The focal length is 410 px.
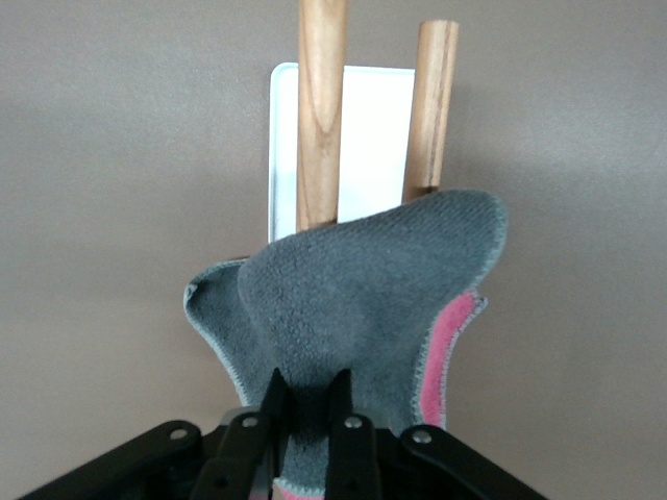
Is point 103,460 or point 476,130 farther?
point 476,130

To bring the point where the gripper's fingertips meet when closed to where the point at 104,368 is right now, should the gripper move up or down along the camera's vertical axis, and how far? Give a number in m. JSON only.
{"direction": "down", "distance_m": 0.022}

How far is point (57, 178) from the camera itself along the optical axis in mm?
262

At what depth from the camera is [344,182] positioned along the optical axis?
258mm

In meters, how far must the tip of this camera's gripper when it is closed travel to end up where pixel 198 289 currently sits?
0.104

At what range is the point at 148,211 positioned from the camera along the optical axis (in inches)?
10.53

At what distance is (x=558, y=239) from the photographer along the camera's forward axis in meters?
0.272

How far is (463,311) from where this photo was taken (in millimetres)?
206

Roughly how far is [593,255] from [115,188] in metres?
0.325

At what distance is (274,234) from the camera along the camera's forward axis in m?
0.270

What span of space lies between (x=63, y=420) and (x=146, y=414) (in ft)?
0.216

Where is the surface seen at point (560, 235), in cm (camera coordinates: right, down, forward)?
(15.1, -1.3, 27.2)

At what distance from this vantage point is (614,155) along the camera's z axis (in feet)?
0.846

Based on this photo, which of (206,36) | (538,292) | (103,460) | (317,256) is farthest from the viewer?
(538,292)

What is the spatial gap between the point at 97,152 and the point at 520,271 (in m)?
0.292

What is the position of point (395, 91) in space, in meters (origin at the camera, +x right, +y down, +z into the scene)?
(0.036, -0.099, 0.244)

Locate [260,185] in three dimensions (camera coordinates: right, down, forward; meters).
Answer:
(-0.050, -0.045, 0.263)

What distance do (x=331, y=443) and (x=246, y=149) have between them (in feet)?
0.643

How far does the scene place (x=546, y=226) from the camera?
0.886ft

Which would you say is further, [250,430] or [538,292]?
[538,292]

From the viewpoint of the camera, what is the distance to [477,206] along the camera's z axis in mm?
146

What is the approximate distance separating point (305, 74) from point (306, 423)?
12.0 centimetres

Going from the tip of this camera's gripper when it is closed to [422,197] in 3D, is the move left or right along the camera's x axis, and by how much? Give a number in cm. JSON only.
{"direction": "right", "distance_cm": 4.3}

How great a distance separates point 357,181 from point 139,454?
19.4 cm

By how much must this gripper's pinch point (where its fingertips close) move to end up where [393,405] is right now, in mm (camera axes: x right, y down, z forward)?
(34, 0, 2)

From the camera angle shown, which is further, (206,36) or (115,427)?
(115,427)

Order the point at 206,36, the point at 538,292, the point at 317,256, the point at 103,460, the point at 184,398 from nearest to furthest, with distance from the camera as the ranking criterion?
the point at 103,460
the point at 317,256
the point at 206,36
the point at 538,292
the point at 184,398
